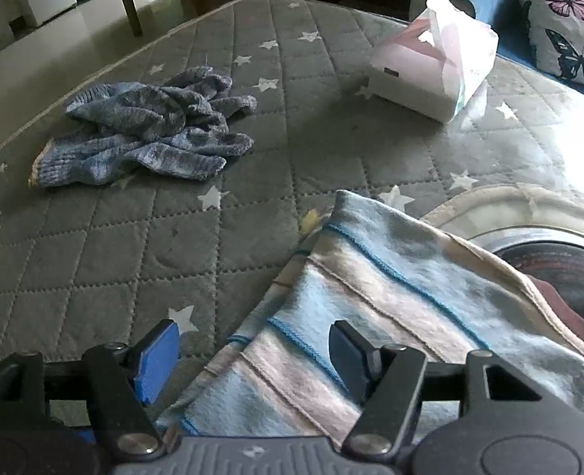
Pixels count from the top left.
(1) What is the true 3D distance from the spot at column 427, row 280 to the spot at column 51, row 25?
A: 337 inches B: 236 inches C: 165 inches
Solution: C: 165 inches
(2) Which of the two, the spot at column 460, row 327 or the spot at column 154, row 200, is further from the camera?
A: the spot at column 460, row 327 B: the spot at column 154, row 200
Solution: B: the spot at column 154, row 200
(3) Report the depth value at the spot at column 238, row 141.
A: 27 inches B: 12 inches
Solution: B: 12 inches
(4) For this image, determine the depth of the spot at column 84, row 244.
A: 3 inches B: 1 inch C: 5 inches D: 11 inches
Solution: D: 11 inches
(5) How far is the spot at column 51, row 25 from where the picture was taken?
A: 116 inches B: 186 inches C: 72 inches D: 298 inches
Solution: A: 116 inches
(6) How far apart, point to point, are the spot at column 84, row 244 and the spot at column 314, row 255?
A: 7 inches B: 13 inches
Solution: A: 7 inches
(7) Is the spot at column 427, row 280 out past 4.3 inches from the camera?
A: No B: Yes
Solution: B: Yes
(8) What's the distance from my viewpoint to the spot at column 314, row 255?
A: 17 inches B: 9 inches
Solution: B: 9 inches
